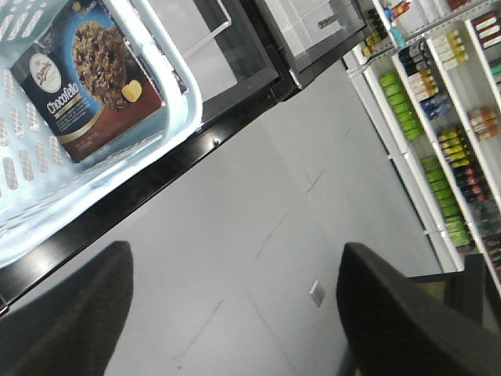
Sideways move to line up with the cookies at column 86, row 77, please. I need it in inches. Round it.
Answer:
6 in left.
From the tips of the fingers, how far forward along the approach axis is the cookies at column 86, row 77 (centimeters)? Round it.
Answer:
27 cm.
